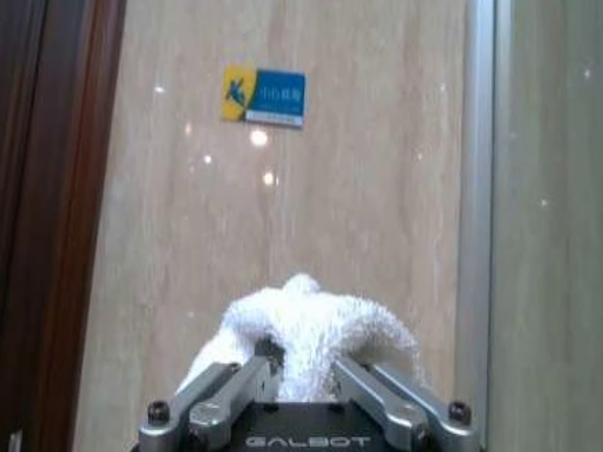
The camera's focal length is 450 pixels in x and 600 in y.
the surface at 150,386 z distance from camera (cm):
65
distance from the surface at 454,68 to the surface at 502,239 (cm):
21
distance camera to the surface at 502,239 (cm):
68
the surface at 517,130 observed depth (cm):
71
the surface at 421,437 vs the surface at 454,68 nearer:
surface at 421,437
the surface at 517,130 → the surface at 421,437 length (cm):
67
